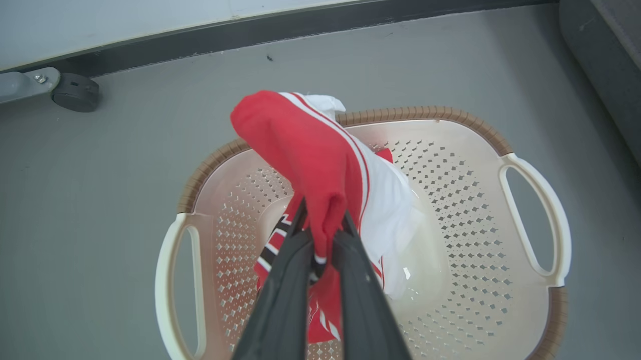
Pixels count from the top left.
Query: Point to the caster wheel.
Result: (75, 92)
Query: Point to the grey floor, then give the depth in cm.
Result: (100, 199), 34.7 centimeters
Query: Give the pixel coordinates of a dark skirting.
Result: (350, 22)
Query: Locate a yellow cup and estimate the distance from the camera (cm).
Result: I can't see the yellow cup here.
